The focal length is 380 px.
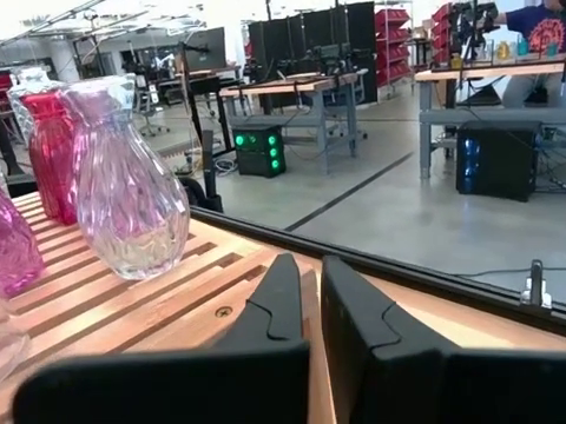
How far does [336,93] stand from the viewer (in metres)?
3.661

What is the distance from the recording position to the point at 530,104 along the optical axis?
2.827 m

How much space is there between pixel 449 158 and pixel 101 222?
3.517m

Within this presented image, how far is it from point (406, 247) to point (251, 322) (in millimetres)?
2234

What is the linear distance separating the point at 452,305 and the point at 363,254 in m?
0.134

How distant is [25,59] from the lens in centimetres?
434.5

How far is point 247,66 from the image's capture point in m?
3.981

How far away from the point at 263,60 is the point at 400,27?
11.169 feet

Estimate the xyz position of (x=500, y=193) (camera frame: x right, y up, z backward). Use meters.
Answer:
(1.474, 0.124, -2.575)

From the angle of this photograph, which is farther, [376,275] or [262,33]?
[262,33]

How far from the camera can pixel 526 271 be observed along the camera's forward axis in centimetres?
183.2

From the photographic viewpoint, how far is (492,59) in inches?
105.32

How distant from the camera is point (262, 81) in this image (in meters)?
3.951

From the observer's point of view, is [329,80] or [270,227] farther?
[329,80]

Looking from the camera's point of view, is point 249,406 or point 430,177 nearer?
point 249,406

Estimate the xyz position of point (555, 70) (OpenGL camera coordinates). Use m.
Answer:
(1.615, 0.840, -2.233)

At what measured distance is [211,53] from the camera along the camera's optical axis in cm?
395.2
